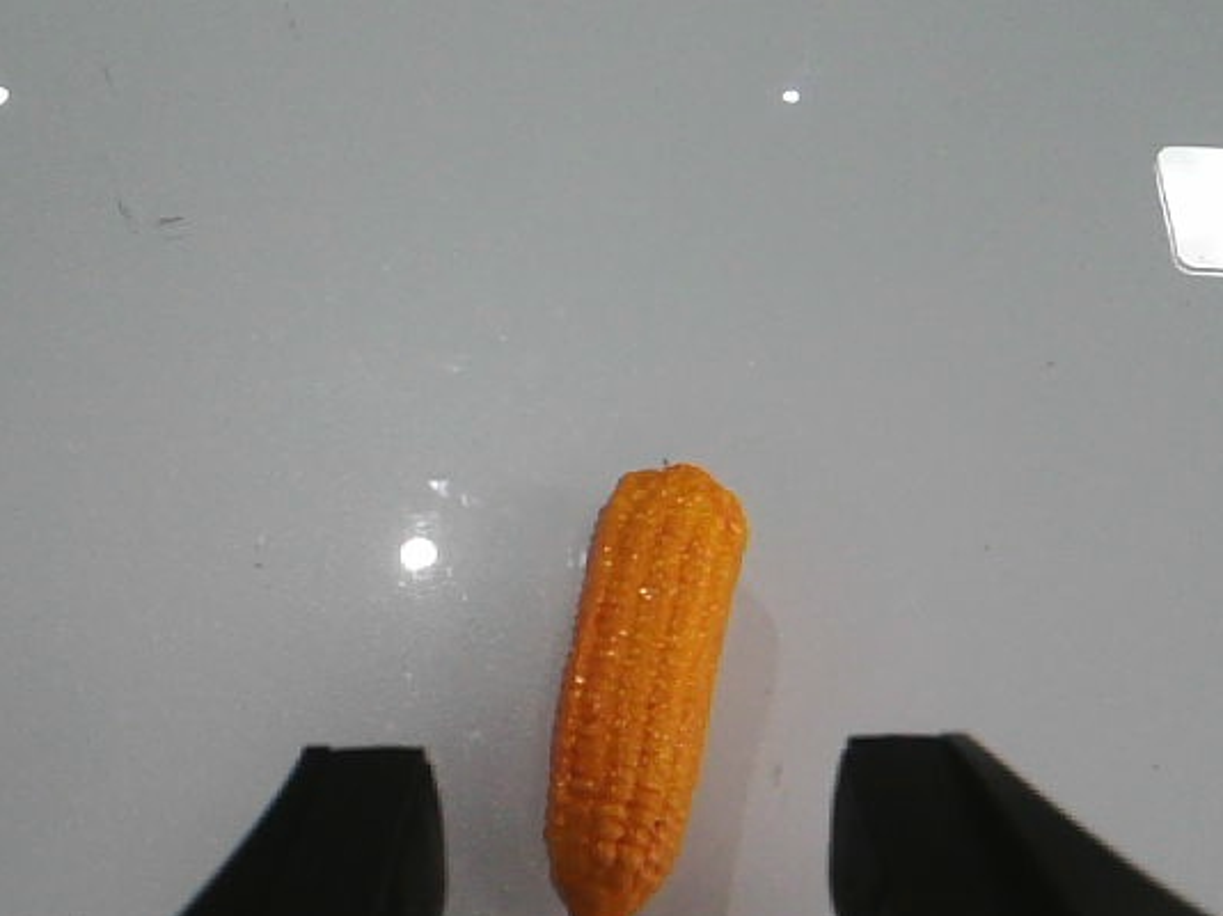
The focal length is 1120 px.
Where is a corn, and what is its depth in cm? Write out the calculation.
Position in the image: (667, 550)
Edge pixels: (564, 685), (708, 714)
Size in the image = √((708 − 564)² + (714 − 685)²) = 147 px
Actual size ≈ 4.0 cm
Depth = focal length × actual size / size in the image = 1120 × 4.0 / 147 = 30.5 cm
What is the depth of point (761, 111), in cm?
48.9
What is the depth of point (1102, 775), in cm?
32.5
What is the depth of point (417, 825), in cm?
10.3
